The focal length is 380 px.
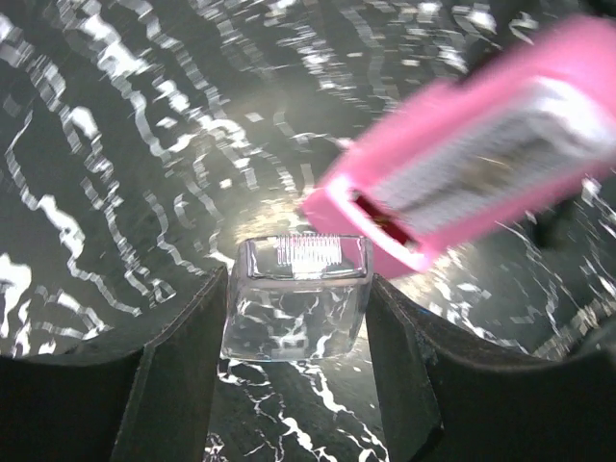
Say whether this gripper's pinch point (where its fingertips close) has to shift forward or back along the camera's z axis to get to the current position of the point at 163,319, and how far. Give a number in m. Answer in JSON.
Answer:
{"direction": "back", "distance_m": 0.056}

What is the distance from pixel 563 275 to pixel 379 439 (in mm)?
202

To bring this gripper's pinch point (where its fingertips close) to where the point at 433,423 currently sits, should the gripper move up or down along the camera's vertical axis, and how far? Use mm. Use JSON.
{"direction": "down", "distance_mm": 19}

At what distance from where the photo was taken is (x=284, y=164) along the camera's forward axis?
0.30 meters

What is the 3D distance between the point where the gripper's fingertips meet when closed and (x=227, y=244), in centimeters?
15.4

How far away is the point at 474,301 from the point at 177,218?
245 mm

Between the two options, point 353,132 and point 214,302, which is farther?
point 353,132

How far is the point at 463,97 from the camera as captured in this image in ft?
0.53

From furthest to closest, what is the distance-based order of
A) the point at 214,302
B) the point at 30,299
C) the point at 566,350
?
1. the point at 566,350
2. the point at 30,299
3. the point at 214,302

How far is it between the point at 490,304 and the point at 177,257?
0.25 meters

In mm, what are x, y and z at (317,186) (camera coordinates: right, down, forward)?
(13, -38, 304)

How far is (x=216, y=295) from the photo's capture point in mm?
124

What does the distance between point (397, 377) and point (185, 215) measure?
0.758ft

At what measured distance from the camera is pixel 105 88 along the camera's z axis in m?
0.30

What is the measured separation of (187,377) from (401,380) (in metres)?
0.05

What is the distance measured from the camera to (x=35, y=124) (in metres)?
0.29

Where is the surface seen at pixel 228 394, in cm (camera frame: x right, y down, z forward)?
(-5.4, 11.9, 27.9)

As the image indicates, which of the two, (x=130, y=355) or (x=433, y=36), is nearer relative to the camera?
(x=130, y=355)

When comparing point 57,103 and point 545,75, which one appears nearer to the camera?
point 545,75

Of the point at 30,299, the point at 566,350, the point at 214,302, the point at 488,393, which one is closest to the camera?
the point at 488,393

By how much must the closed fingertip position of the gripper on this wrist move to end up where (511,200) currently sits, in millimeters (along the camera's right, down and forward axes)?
(101, -34, 27)

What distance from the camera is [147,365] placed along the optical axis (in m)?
0.07

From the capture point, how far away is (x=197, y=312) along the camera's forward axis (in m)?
0.10

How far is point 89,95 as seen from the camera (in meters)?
0.30

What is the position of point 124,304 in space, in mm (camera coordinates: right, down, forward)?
(-132, 53, 281)

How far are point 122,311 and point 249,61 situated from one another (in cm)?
22.3

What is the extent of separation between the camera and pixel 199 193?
29.5cm
